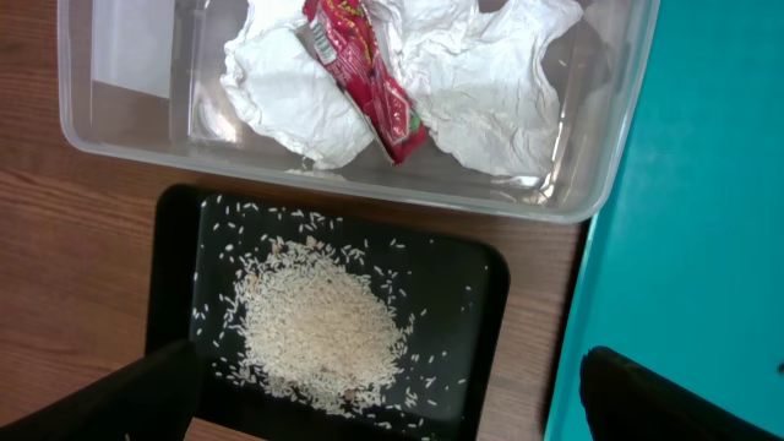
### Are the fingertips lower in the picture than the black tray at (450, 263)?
Yes.

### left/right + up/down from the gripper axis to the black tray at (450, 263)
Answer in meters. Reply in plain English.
The in-plane displacement from the gripper axis to the black tray at (450, 263) amounts to 0.043m right and 0.090m down.

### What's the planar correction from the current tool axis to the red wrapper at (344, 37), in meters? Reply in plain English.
Aligning the claw with the red wrapper at (344, 37) in the gripper's own frame takes 0.033m left and 0.066m up.

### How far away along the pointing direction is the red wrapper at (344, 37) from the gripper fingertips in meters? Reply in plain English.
Something like 0.226m.

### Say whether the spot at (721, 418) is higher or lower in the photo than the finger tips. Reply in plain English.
The spot at (721, 418) is lower in the photo.

